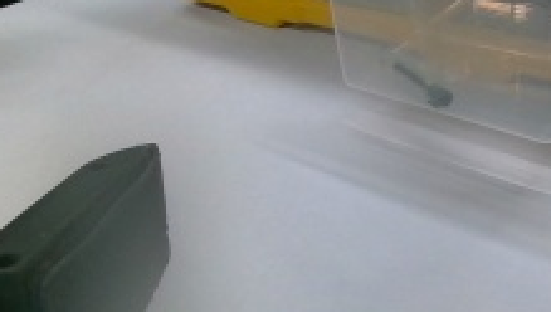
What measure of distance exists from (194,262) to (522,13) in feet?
0.523

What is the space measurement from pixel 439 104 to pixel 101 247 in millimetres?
187

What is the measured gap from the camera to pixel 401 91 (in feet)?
0.813

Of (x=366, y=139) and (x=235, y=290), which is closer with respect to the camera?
(x=235, y=290)

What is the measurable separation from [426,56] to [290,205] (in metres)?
0.089

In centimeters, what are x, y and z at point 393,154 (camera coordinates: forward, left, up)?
(26.1, -5.8, 0.1)

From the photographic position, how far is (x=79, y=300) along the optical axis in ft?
0.240

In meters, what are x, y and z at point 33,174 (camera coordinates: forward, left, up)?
(0.310, 0.125, -0.009)

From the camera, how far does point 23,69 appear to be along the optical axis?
0.439m

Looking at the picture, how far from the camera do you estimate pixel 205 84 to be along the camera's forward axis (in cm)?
36.3

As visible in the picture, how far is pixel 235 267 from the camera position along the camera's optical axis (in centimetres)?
22.3

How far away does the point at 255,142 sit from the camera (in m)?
0.294

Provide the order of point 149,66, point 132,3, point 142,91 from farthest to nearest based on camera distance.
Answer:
point 132,3, point 149,66, point 142,91

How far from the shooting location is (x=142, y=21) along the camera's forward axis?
0.485 metres

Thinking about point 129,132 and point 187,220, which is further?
point 129,132

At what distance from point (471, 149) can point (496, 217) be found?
0.158 feet

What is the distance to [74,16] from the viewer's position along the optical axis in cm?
52.9

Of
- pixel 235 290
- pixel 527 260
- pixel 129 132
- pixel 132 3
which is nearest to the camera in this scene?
pixel 527 260

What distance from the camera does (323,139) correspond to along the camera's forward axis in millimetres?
284

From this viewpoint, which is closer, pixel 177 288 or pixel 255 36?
pixel 177 288

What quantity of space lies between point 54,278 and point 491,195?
0.195m

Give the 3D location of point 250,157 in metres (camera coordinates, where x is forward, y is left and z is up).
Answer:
(0.285, 0.012, 0.000)

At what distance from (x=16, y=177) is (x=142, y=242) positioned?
251 mm
